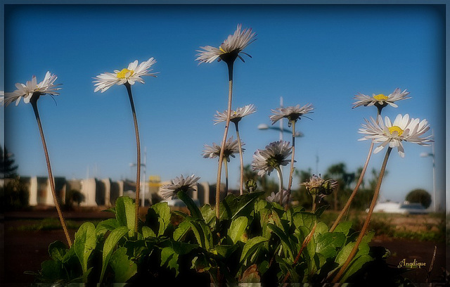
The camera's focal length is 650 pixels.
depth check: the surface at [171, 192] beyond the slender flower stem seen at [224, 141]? yes
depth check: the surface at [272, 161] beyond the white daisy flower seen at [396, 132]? yes
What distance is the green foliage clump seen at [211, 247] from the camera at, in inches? From the viewpoint of this photo, the green foliage clump seen at [211, 247] is 9.1 inches away.
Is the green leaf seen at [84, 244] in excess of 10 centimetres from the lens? yes
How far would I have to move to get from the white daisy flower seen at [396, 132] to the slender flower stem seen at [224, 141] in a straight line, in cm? The distance of the white daisy flower seen at [396, 132] from the slender flower stem seen at [224, 141] is about 5.9 centimetres.
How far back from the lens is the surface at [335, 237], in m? The surface at [335, 237] appears at a camera distance of 0.232 metres.
